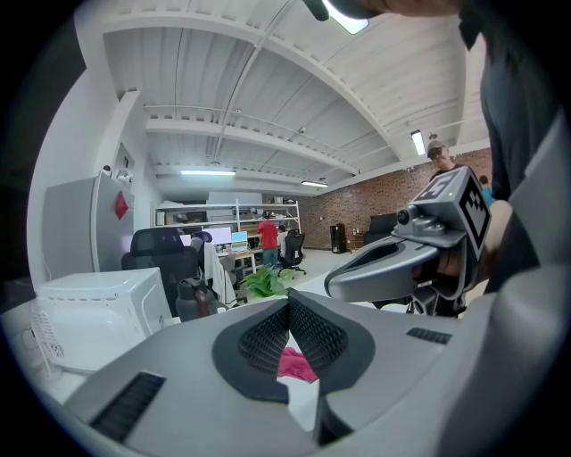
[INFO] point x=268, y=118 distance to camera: 5.9 ft.
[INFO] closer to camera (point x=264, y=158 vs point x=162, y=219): Point x=162, y=219.
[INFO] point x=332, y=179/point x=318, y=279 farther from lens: Point x=332, y=179.
